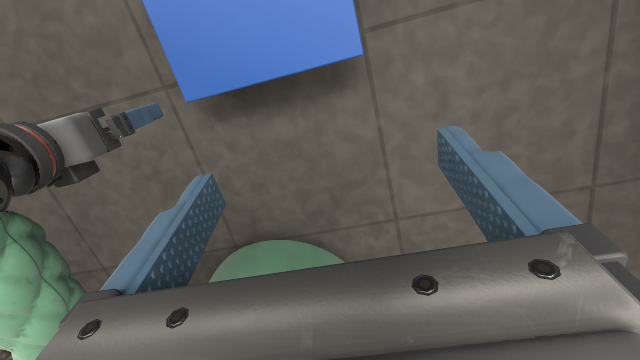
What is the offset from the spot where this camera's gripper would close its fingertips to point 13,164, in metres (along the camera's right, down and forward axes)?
(-0.270, -0.008, 0.115)

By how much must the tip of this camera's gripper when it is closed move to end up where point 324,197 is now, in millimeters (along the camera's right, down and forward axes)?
(11, 55, 708)

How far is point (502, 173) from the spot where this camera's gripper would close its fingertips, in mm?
78

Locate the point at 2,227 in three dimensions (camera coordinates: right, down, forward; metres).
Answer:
(-0.265, 0.040, 0.255)

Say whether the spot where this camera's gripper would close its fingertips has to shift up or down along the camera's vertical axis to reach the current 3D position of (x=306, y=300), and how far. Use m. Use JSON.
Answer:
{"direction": "down", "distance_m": 0.029}

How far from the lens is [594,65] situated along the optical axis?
2.181 feet

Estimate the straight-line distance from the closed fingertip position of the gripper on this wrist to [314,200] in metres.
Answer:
0.718

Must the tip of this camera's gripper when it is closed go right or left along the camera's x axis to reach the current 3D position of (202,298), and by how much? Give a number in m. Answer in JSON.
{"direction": "left", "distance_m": 0.027}

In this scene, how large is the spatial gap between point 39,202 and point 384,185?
1.060m

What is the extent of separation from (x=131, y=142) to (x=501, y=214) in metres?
0.947

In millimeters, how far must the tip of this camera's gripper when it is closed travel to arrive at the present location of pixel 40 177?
304

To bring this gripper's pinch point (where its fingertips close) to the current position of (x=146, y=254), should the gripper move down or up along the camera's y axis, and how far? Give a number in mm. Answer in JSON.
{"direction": "down", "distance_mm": 31}

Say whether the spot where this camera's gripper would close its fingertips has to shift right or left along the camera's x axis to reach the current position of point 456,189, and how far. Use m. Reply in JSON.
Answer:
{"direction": "right", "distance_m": 0.055}

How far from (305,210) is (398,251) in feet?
1.010

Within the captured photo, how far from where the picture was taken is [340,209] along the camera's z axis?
34.38 inches

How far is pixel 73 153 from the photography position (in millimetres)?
313

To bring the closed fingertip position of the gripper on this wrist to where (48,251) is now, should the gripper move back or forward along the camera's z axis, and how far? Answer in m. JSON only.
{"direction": "forward", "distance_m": 0.155}

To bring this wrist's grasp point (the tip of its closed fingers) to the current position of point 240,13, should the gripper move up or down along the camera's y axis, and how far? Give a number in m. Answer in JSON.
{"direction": "up", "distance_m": 0.301}

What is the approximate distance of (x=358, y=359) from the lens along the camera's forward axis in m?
0.049

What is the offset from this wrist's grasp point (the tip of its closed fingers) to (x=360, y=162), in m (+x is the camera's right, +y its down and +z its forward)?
(0.105, -0.041, 0.654)
